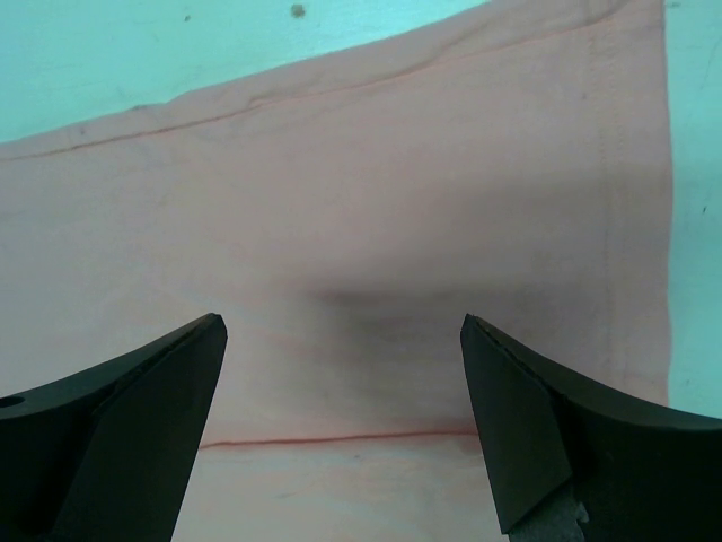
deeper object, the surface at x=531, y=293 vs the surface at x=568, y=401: the surface at x=531, y=293
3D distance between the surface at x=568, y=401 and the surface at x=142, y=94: 23 cm
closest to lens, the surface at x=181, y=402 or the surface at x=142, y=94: the surface at x=181, y=402
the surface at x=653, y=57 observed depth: 16 cm
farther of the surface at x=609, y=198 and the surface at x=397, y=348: the surface at x=397, y=348
